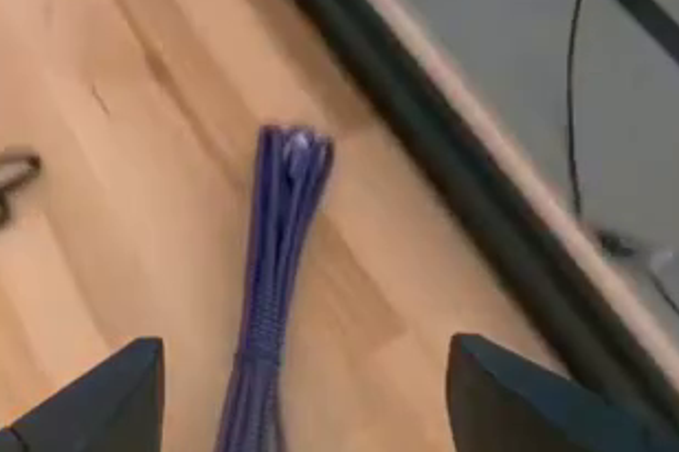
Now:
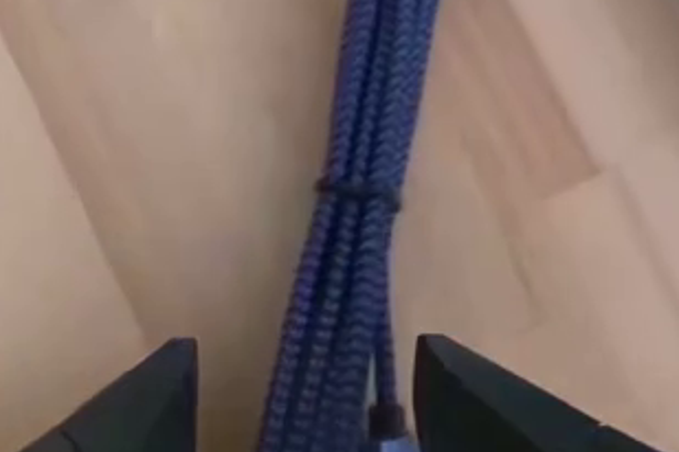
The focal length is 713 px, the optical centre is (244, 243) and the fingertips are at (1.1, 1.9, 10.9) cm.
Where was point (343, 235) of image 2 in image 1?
[249, 380]
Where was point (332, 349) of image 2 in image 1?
[247, 439]
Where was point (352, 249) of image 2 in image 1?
[254, 386]
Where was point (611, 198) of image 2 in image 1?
[416, 343]
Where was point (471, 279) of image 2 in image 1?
[332, 398]
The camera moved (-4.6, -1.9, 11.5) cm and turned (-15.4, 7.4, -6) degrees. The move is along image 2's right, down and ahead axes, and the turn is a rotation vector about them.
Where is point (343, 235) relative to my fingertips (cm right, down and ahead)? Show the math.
In image 1: (249, 380)
Lens distortion: small
Without the rotation = (249, 380) rotated by (15.4, -7.4, 6) degrees = (152, 182)
Parallax in x = 152 − 343 = -191 px
Pixels from centre = 152 − 244 = -92 px
Depth = (focal length × move right − pixels from centre × move ahead) / parallax = (713 × (-4.6) − (-92) × 11.5) / (-191) = (-3279.8 − (-1058)) / (-191) = -2221.8 / (-191) = 11.6 cm
Right of the camera = (x − centre x) × depth / focal length = (343 − 244) × 11.6 / 713 = 1.6 cm
Down from the camera = (y − centre y) × depth / focal length = (235 − 243) × 11.6 / 713 = -0.1 cm
Offset = (right, down, depth) − fingertips = (1.6, -0.1, 11.6) − (1.1, 1.9, 10.9) = (0.5, -2.0, 0.7) cm
If I closed now, would that point be between the fingertips? maybe
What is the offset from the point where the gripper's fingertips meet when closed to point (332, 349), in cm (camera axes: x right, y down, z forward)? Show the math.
In image 1: (247, 439)
Lens distortion: small
Without the rotation = (247, 439) rotated by (15.4, -7.4, 6) degrees = (145, 238)
Parallax in x = 145 − 332 = -187 px
Pixels from centre = 145 − 244 = -99 px
Depth = (focal length × move right − pixels from centre × move ahead) / parallax = (713 × (-4.6) − (-99) × 11.5) / (-187) = (-3279.8 − (-1138.5)) / (-187) = -2141.3 / (-187) = 11.5 cm
Right of the camera = (x − centre x) × depth / focal length = (332 − 244) × 11.5 / 713 = 1.4 cm
Down from the camera = (y − centre y) × depth / focal length = (349 − 243) × 11.5 / 713 = 1.7 cm
Offset = (right, down, depth) − fingertips = (1.4, 1.7, 11.5) − (1.1, 1.9, 10.9) = (0.3, -0.2, 0.6) cm
If I closed now, would that point be between the fingertips? maybe
